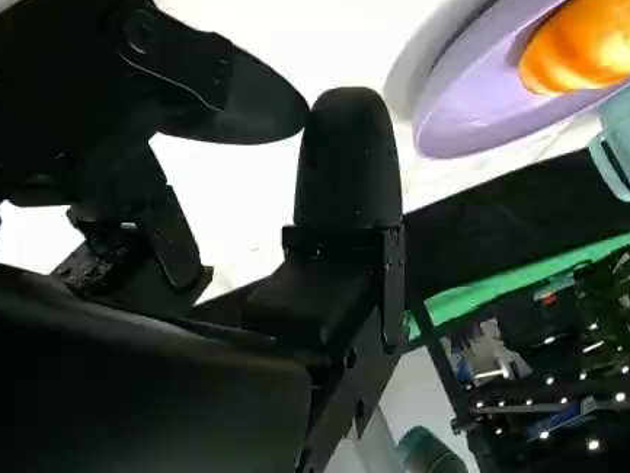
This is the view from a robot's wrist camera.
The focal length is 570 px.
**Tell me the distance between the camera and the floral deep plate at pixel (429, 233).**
I can't answer that: there isn't a floral deep plate in the photo.

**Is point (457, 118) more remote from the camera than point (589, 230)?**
No

